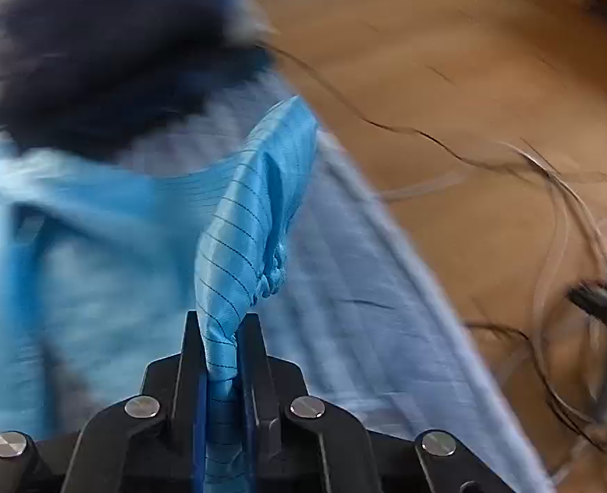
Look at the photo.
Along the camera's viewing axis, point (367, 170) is 0.82 m out.
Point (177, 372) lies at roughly 0.09 m from the camera.
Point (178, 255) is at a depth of 0.32 m.
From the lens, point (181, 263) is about 0.31 m away.
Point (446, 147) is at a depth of 0.83 m.
